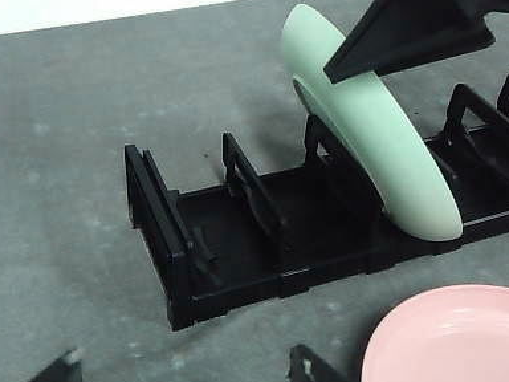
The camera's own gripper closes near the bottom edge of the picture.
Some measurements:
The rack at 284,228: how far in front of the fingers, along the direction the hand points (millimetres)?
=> 278 millimetres ahead.
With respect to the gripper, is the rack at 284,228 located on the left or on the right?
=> Going by the photo, right.
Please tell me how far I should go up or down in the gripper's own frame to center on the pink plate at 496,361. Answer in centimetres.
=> Go 15.6 centimetres down.
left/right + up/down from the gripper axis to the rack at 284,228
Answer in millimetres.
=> You'd move 65 millimetres to the right and 77 millimetres down.
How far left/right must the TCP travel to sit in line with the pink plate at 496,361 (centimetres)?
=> That's 20.4 centimetres to the right.
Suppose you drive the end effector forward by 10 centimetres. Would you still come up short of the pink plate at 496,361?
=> yes
